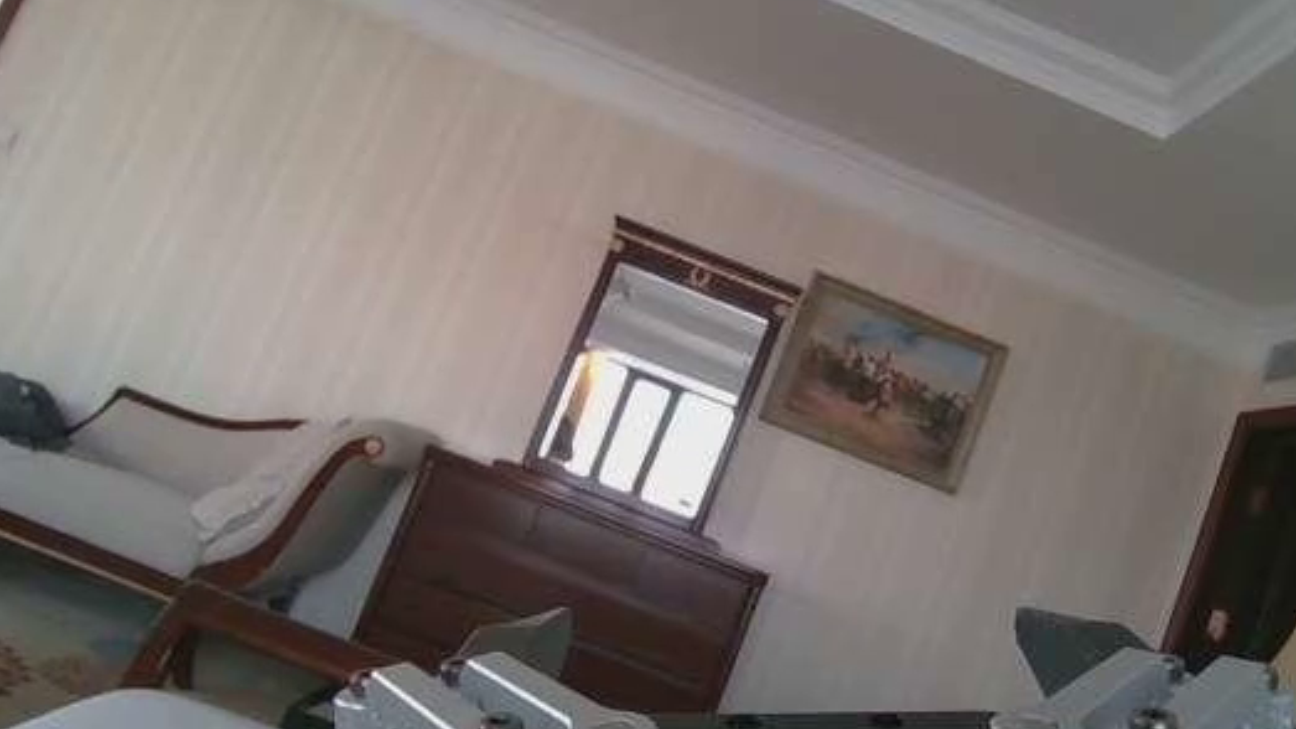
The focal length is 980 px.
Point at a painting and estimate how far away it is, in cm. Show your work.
Location: (890, 385)
Edges: (786, 344), (982, 420)
Apparent span = √((982 - 786)² + (420 - 344)²) = 210 px
Physical span ≈ 81.2 cm
Depth = focal length · physical span / apparent span = 980 · 81.2 / 210 = 378.9 cm
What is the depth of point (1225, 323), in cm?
390.1
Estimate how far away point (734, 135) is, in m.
3.792
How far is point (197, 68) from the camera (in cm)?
363.0
